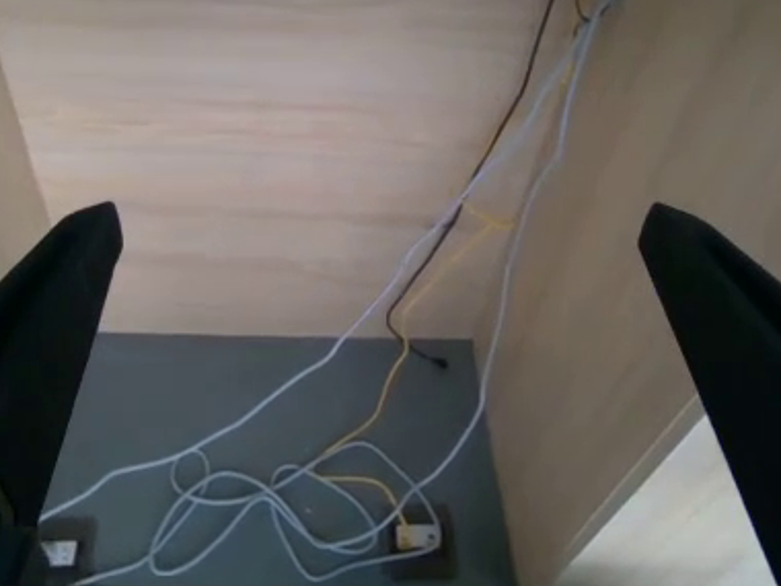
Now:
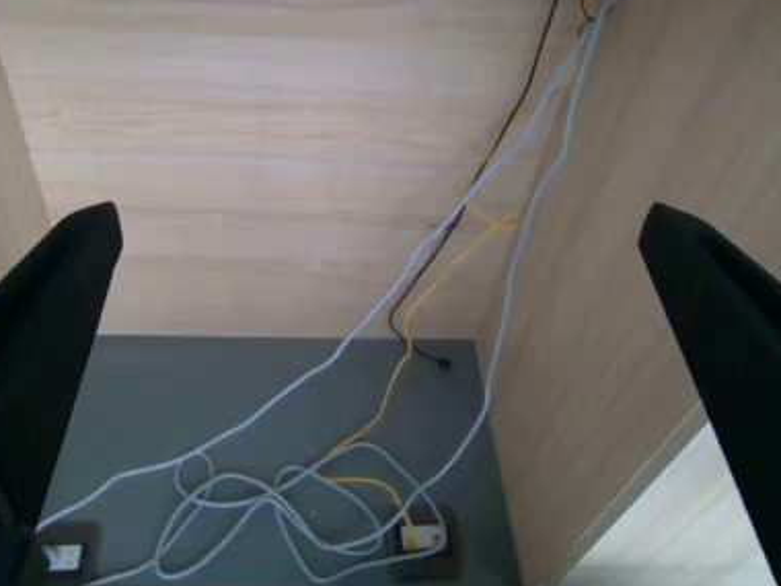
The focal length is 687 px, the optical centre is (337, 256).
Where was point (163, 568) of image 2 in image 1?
[158, 565]
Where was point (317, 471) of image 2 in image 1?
[313, 470]
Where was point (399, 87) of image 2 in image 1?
[395, 86]
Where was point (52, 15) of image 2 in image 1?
[49, 13]
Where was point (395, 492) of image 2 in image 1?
[390, 491]
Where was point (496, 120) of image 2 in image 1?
[492, 119]
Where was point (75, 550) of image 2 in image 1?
[70, 546]
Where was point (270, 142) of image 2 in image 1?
[266, 141]
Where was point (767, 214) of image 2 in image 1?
[758, 214]
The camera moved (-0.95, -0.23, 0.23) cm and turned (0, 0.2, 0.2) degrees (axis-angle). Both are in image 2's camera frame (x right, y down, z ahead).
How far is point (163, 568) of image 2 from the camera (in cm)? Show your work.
Match in image 1: (158, 565)
Lens distortion: small
Corrected for the turn = (158, 565) rotated by (0, -0.2, -0.2) degrees = (157, 566)
Shift in x = 157 − 163 = -6 px, too small to triangulate
Depth ≈ 107.5 cm
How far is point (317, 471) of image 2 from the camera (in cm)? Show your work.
Match in image 1: (313, 470)
Lens distortion: small
Corrected for the turn = (313, 470) rotated by (0, -0.2, -0.2) degrees = (311, 470)
Shift in x = 311 − 317 = -6 px, too small to triangulate
Depth ≈ 117.8 cm
